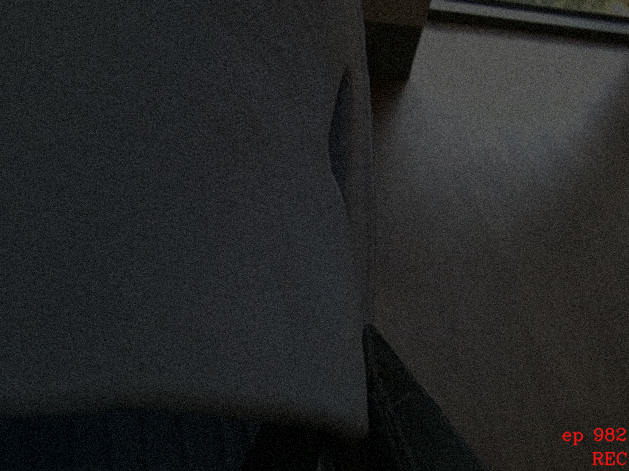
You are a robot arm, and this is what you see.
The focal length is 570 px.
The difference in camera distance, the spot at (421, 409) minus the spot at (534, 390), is -560 mm.
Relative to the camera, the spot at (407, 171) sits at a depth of 886 mm.
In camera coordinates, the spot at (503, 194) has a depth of 885 mm.
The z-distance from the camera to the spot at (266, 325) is 68 mm.
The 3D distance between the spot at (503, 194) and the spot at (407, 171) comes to 152 mm.
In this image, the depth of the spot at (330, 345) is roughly 74 mm.
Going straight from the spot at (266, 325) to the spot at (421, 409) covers 23 mm.
